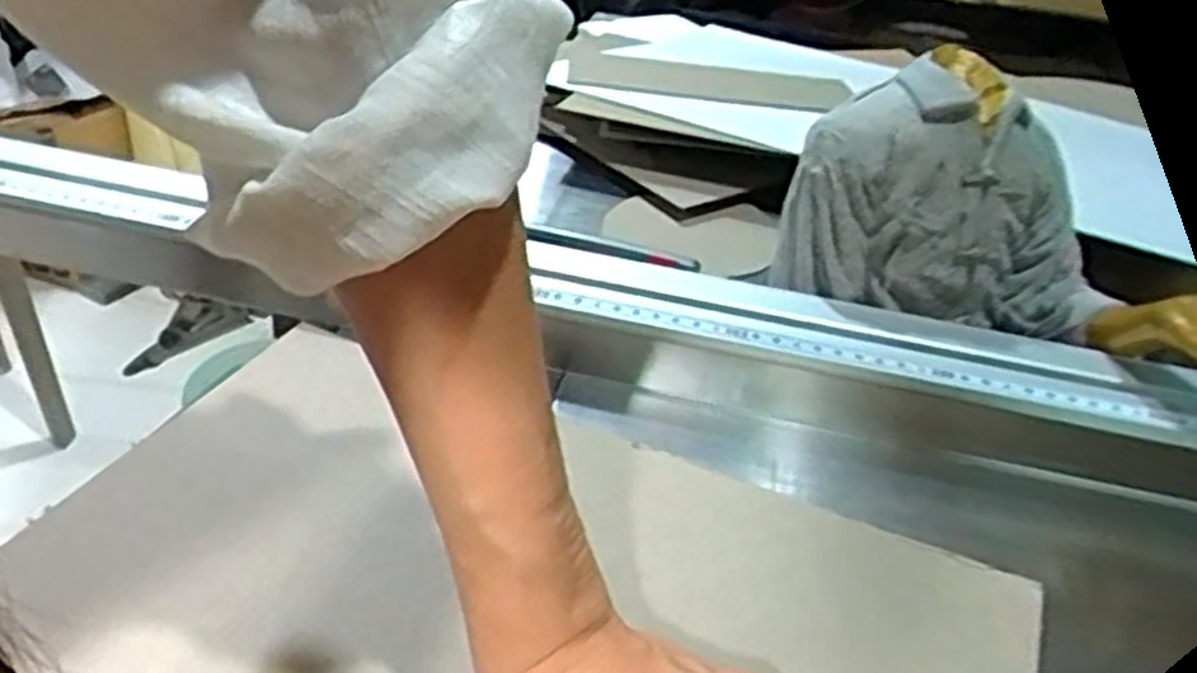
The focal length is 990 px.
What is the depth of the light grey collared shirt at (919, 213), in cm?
56.1
